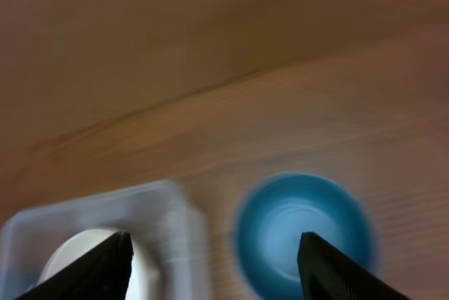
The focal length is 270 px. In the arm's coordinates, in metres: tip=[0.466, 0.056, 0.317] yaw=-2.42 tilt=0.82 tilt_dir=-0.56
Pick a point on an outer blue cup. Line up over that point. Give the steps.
Outer blue cup: at (298, 203)
Going straight down, the gripper lands at: (277, 249)
Error right in the picture ≈ 0.036 m
Error up in the picture ≈ 0.063 m
Picture right, in the arm's axes = (cos(yaw), sin(yaw)) = (cos(-2.42), sin(-2.42)) = (-0.751, -0.661)
Picture up, in the arm's axes = (-sin(yaw), cos(yaw)) = (0.661, -0.751)
Move = error right · picture right + error up · picture up = 0.036 · (-0.751, -0.661) + 0.063 · (0.661, -0.751) = (0.015, -0.071) m
Goal = tip + move = (0.466, 0.056) + (0.015, -0.071) = (0.481, -0.015) m
Length of the move = √(0.015² + (-0.071)²) = 0.073 m
Lined up before moving (within 0.02 m)? 0.073 ≥ 0.02, so no
